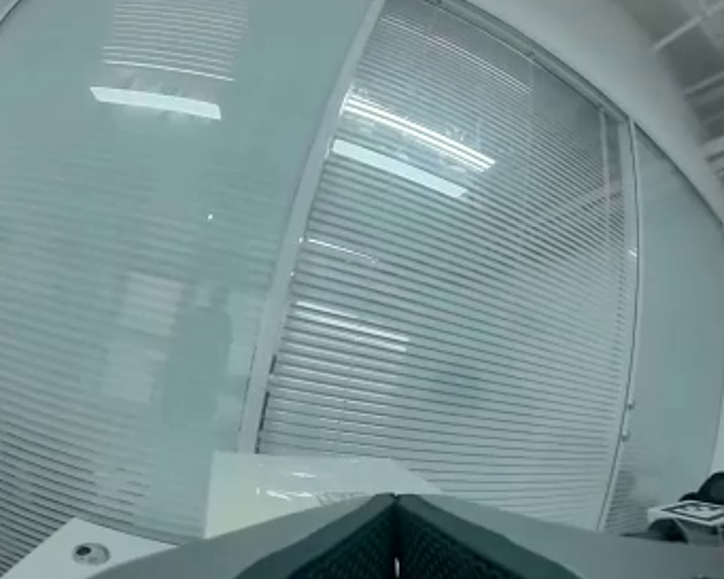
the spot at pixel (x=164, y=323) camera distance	52.0 cm
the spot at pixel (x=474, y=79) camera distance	82.6 cm
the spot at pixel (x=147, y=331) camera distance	50.9 cm
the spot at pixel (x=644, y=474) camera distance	74.8 cm
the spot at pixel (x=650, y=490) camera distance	75.0 cm
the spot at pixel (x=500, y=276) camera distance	71.7 cm
